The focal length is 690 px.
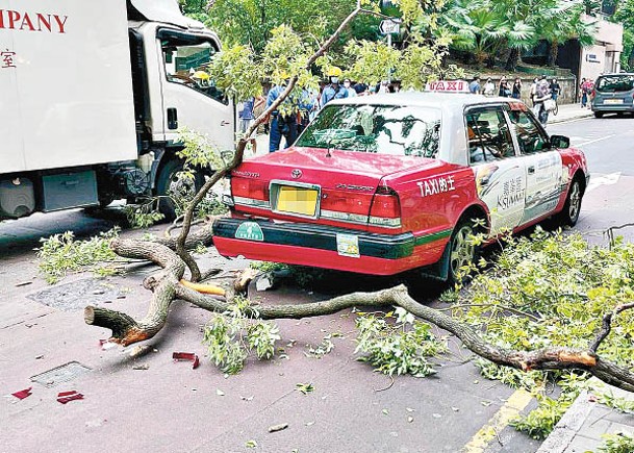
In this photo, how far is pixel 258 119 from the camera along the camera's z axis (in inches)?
243

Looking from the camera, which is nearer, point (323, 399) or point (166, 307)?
point (323, 399)

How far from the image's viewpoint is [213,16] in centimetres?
2178

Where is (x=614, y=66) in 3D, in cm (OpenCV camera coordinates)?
(2192, -1180, 5053)

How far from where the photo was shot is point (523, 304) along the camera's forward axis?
532 centimetres

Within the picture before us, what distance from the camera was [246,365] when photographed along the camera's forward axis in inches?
187

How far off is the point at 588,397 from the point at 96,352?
3324 mm

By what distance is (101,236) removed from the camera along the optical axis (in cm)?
862

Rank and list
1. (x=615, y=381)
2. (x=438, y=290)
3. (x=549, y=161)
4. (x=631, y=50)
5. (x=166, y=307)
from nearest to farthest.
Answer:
(x=615, y=381)
(x=166, y=307)
(x=438, y=290)
(x=549, y=161)
(x=631, y=50)

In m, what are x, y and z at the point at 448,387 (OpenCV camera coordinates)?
(0.84, 1.03, 4.40)

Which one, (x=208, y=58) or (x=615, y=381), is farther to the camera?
(x=208, y=58)

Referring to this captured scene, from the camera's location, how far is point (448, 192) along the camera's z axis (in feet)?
18.8

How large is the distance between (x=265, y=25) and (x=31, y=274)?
52.4 feet

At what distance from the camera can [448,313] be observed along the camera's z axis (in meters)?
5.62

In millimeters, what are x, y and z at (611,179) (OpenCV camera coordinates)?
(5584, -888, 13008)

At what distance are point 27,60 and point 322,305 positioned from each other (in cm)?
469

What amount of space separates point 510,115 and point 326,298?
9.36ft

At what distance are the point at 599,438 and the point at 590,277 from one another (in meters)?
2.36

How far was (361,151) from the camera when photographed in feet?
20.1

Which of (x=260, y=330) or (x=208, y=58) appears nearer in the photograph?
(x=260, y=330)

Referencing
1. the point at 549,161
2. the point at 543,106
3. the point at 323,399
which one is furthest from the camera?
the point at 543,106

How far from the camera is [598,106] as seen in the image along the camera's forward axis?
30.9 metres

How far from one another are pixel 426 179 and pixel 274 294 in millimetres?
1745
